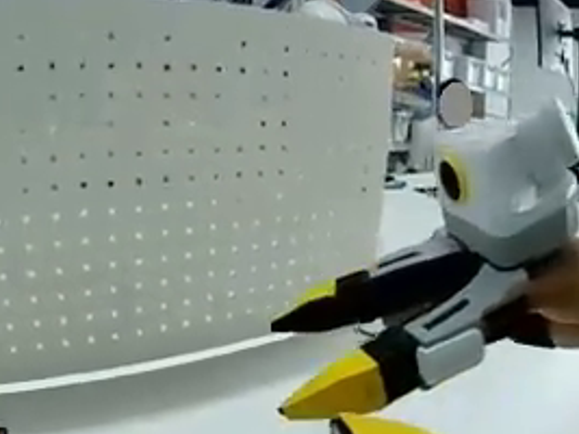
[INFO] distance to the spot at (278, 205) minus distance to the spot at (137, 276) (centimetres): 7.6
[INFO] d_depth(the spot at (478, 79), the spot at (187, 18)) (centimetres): 354.7
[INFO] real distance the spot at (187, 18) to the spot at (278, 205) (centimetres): 21.4
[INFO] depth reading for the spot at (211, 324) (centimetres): 48.3
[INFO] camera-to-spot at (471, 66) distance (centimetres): 381.3
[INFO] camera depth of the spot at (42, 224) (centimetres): 34.9
